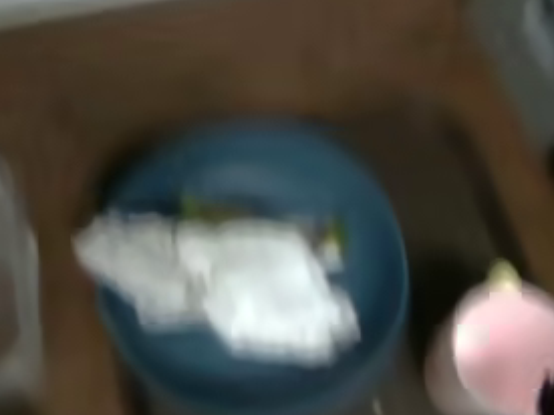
distance from camera to point (484, 329)? -> approx. 0.405 metres
How far away from the viewer does point (550, 25) sit? -> approx. 0.507 metres
What distance separates point (162, 331) from the camera? -> approx. 0.442 metres
